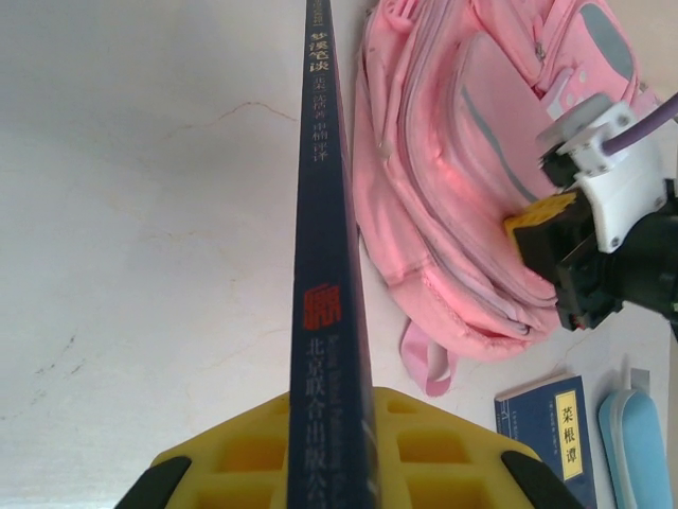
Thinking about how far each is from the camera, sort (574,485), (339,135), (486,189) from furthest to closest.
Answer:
(574,485) > (486,189) > (339,135)

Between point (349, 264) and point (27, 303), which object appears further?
point (27, 303)

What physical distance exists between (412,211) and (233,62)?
167 millimetres

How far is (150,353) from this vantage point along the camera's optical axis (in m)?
0.257

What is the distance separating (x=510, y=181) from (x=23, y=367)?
0.346 m

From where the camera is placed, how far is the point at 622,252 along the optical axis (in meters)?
0.242

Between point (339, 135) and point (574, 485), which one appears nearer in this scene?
point (339, 135)

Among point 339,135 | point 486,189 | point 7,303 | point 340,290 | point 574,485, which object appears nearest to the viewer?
point 340,290

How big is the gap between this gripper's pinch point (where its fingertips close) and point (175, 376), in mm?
205

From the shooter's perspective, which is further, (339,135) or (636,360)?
(636,360)

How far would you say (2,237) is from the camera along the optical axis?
22.2 centimetres

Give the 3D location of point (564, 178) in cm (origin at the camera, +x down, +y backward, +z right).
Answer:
(-4.3, -23.8, 12.9)

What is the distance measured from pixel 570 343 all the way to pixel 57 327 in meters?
0.508

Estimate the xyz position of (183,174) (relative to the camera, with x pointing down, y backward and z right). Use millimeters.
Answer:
(-52, -274, -103)

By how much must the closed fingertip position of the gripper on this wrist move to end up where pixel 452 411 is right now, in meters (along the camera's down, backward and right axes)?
(0.111, -0.291, 0.103)

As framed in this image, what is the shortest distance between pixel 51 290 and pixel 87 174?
0.229 feet

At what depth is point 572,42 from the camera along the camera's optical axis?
16.55 inches

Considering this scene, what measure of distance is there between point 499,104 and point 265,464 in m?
0.346

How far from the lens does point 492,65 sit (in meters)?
0.341

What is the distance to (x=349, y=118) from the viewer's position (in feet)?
1.123

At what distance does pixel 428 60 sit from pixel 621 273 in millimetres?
195

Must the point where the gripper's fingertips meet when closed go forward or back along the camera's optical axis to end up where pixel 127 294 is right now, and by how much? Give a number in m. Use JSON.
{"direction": "forward", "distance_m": 0.158}

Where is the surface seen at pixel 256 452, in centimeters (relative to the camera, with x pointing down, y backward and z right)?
(3.3, -7.0, -1.4)

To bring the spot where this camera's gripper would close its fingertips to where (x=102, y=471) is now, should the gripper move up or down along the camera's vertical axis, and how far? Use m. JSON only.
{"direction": "down", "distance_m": 0.091}

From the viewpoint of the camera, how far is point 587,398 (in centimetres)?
50.2

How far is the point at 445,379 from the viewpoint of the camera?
0.380 meters

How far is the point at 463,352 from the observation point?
0.350 meters
